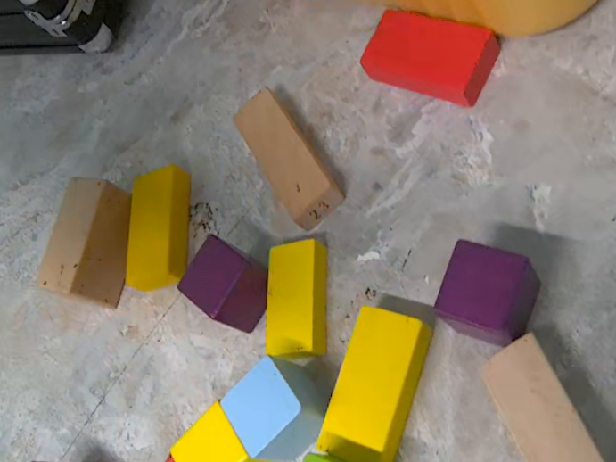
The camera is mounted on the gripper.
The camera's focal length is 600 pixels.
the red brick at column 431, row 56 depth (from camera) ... 278 millimeters
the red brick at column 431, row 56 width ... 34 millimeters
